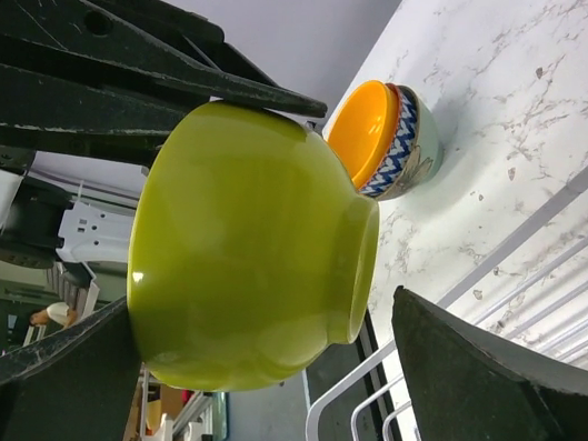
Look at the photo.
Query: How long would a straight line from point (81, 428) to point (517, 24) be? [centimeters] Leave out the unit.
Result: 45.6
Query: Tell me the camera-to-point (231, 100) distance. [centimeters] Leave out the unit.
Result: 14.7
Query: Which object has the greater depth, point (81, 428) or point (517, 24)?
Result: point (517, 24)
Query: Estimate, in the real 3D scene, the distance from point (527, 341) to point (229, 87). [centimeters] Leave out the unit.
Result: 29.1
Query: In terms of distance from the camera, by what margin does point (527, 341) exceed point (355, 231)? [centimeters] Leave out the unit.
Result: 18.7
